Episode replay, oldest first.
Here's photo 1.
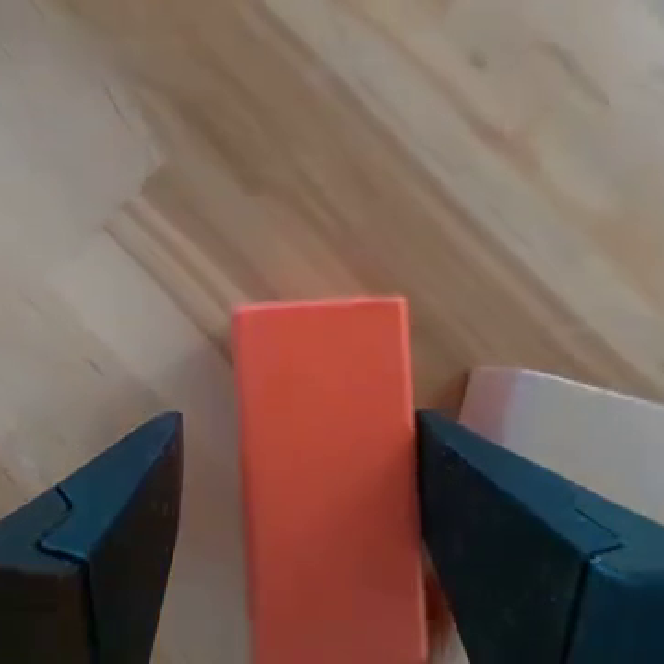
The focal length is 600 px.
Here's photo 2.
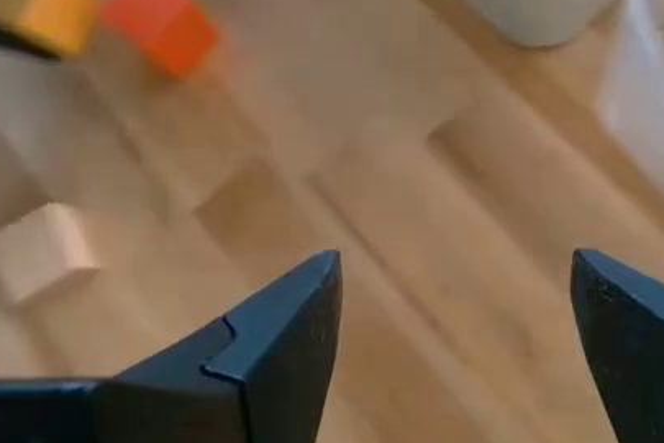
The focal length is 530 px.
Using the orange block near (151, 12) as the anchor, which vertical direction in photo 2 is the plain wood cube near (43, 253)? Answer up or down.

Down

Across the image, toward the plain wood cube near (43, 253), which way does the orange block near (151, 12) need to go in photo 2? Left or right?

Left

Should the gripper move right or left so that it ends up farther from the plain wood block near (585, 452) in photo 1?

Left

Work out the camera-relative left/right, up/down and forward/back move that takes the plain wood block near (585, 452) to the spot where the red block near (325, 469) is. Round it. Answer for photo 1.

Left 5 cm / down 0 cm / back 1 cm

